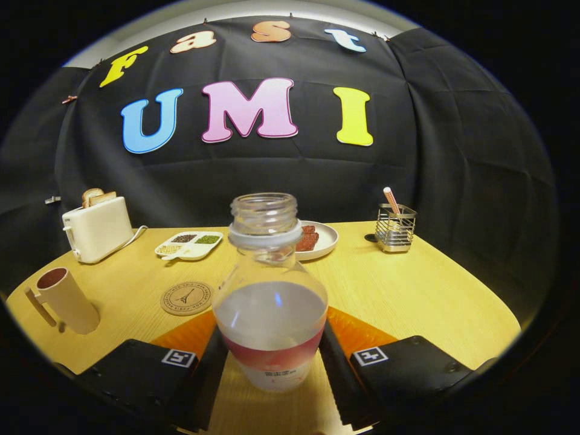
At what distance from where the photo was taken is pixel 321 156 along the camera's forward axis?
2.220ft

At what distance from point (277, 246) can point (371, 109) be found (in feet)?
2.767

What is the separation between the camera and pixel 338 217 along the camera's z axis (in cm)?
74.0

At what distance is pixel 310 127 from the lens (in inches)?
25.44

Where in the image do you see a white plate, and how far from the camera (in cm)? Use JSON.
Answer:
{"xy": [320, 240], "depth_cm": 45.5}

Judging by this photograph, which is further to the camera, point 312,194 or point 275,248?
point 312,194

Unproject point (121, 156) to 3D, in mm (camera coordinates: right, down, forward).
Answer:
(-710, -314, 580)

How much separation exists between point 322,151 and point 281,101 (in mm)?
270

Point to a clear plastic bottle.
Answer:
[270, 302]

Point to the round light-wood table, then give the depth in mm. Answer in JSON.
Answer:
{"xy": [415, 290], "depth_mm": 254}

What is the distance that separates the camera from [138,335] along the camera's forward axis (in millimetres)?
147

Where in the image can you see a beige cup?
(64, 300)

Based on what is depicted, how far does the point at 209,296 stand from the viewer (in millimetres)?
253

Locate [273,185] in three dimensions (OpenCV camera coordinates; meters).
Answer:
(-0.055, -0.131, 0.686)

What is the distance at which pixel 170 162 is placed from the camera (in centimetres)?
62.2

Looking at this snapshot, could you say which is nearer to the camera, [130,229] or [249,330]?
[249,330]

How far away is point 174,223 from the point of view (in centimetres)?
68.2

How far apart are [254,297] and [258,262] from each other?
2.0 centimetres

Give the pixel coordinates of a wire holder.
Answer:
(395, 228)

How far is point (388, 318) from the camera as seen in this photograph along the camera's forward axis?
203 mm

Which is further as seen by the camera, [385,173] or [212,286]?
[385,173]

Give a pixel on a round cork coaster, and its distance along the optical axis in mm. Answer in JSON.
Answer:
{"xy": [186, 298], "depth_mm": 239}

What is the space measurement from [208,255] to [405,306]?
38.3 cm
